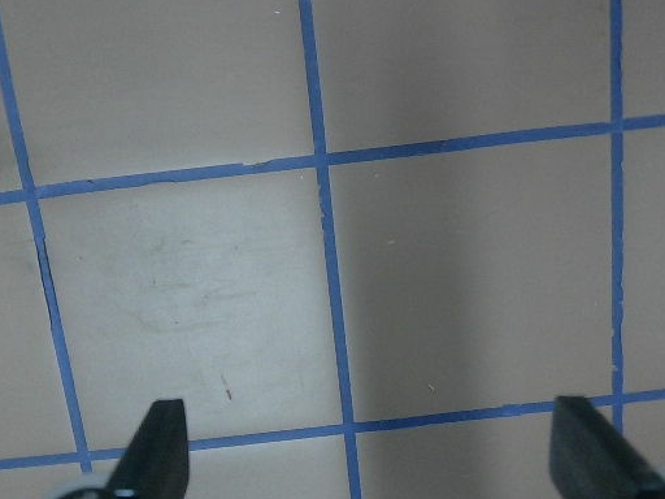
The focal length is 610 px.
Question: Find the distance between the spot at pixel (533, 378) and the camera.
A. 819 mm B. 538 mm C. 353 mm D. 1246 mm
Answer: B

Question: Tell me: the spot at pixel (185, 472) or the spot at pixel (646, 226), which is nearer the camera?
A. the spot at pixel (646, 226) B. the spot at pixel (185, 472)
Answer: B

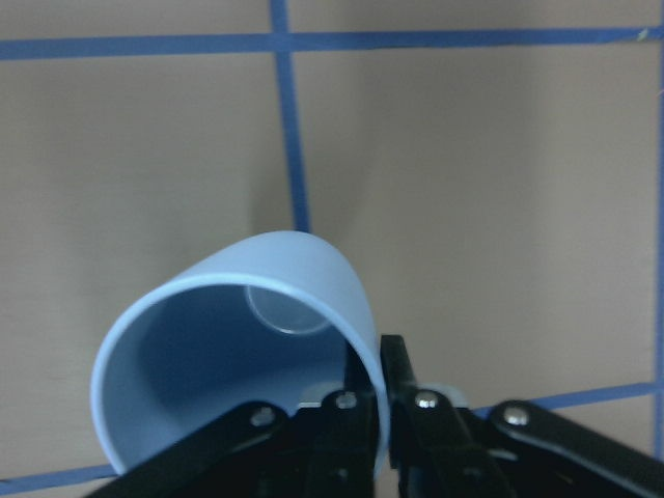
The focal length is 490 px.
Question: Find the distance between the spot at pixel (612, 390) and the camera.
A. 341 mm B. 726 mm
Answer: A

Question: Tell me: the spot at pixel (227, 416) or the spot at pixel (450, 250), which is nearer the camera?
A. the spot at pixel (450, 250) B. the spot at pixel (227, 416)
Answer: B

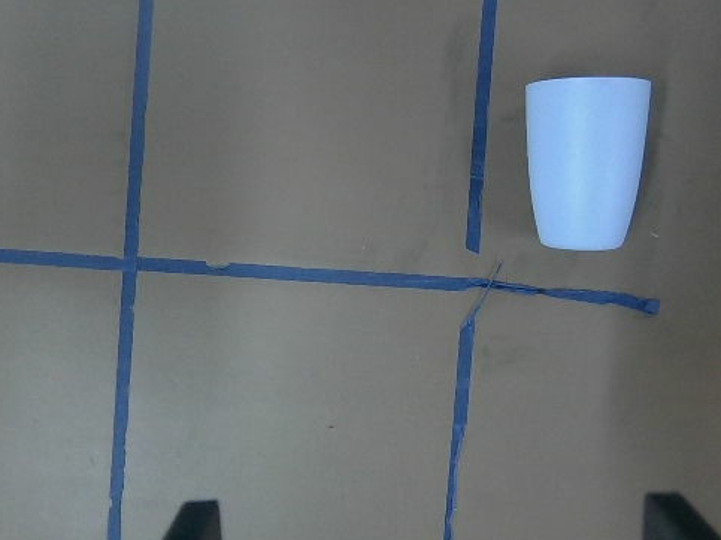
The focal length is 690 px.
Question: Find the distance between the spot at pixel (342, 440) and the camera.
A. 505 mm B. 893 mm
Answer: A

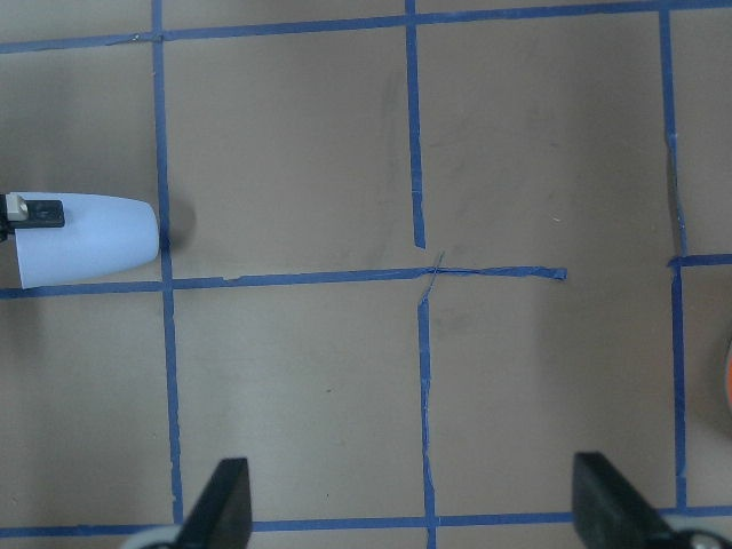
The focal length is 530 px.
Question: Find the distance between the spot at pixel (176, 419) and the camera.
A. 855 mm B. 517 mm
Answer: B

